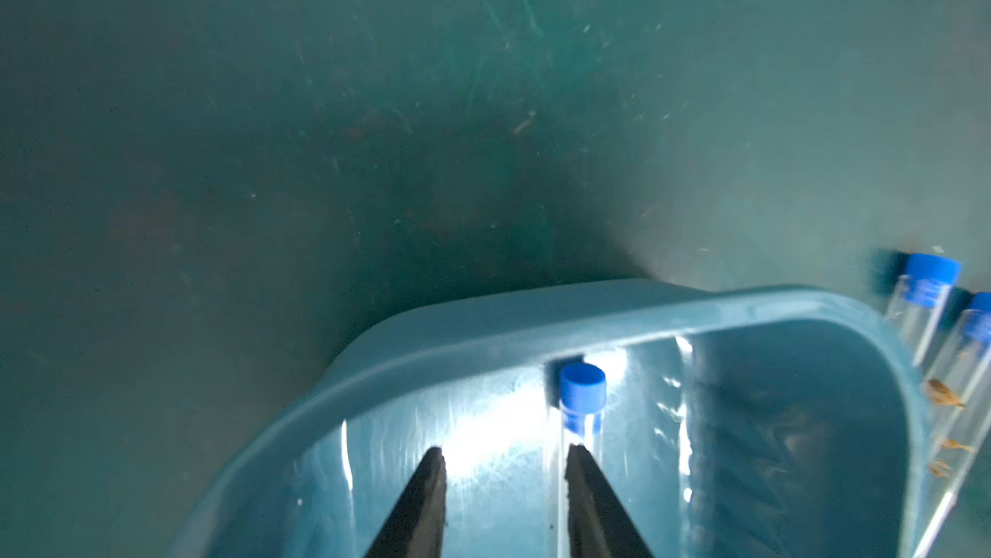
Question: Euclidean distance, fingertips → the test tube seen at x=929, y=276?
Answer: About 20.0 cm.

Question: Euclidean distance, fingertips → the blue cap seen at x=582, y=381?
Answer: About 3.9 cm.

